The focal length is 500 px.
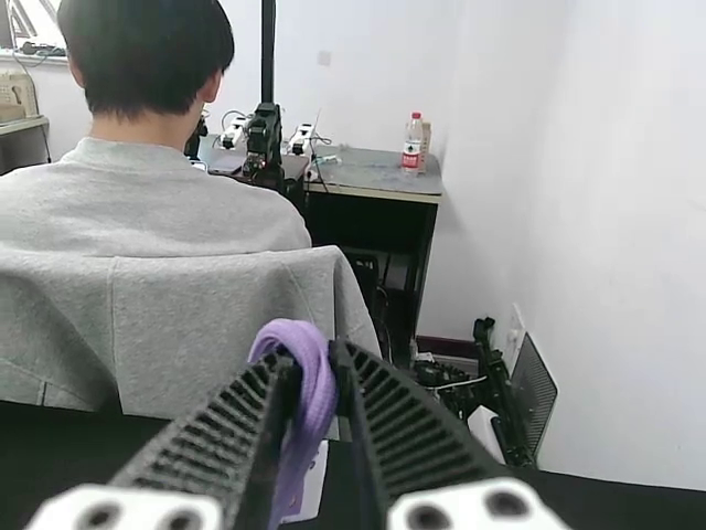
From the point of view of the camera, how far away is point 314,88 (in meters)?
2.10

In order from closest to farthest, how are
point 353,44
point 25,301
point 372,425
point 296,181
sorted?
point 372,425 < point 25,301 < point 296,181 < point 353,44

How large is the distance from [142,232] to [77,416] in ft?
0.73

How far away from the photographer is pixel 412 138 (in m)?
2.05

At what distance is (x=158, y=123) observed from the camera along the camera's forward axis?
0.62 meters

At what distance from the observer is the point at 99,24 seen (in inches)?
21.56

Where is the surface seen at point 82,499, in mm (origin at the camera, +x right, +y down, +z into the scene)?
(-39, 36, 74)

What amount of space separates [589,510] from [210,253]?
0.50 metres

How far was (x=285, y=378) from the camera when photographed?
0.399 feet

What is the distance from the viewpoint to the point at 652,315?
3.238ft

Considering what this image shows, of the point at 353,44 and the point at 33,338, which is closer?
the point at 33,338

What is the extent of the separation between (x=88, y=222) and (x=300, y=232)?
26.7 cm

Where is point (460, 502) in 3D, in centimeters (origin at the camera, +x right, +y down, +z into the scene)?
(1.8, 3.8, 7.7)

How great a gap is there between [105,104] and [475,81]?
1.63 m

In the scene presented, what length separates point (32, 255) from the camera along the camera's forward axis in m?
0.56

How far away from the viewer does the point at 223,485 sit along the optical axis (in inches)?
3.30

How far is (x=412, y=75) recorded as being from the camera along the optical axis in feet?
6.77

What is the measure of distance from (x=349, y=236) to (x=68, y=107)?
57.37 inches

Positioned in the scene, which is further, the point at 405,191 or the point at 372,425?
the point at 405,191

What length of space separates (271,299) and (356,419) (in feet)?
1.68

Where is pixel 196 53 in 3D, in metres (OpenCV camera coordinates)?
(-0.179, -0.248, 0.603)

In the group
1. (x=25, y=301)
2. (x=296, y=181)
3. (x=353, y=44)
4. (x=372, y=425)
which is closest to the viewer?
(x=372, y=425)
